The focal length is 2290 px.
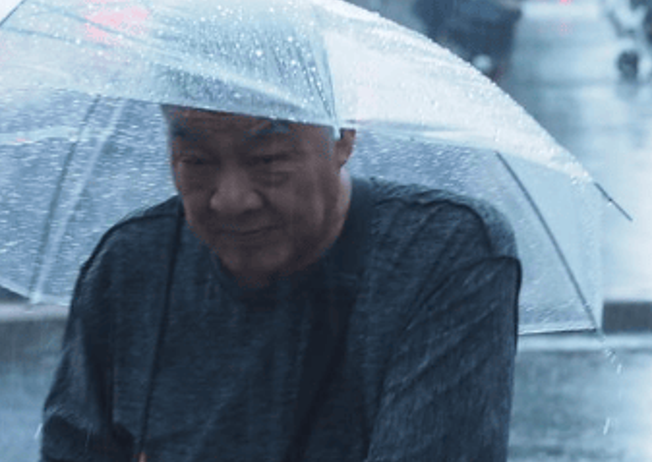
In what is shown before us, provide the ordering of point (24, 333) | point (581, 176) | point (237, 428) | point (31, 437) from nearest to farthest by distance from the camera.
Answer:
point (237, 428) < point (581, 176) < point (31, 437) < point (24, 333)

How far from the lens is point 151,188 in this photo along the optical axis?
3362mm

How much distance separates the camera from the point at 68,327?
9.15 feet

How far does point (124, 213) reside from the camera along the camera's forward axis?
3.39 metres

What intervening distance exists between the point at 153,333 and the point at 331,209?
0.25m

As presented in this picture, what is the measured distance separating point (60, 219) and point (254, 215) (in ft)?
2.83

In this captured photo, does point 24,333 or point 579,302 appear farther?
point 24,333

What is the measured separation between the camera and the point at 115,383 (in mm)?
2724

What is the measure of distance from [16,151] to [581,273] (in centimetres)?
85

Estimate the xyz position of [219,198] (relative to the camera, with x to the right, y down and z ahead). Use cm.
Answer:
(-12, -4, 260)

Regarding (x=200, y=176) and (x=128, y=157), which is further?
(x=128, y=157)

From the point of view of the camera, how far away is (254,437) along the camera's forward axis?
2559mm

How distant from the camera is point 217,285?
265cm

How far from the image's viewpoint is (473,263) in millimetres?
2598

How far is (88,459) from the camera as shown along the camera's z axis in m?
2.76

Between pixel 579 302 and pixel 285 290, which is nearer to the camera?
pixel 285 290

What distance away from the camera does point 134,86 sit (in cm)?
268

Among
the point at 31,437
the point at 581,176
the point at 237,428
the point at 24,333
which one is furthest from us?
the point at 24,333

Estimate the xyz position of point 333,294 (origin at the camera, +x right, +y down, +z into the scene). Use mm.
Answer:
(9, 72, 2582)

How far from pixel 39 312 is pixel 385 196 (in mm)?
7838

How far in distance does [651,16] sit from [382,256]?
38611 millimetres

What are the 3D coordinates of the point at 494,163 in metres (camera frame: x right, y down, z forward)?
(0.24, -0.10, 3.34)

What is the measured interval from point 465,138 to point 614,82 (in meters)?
30.3
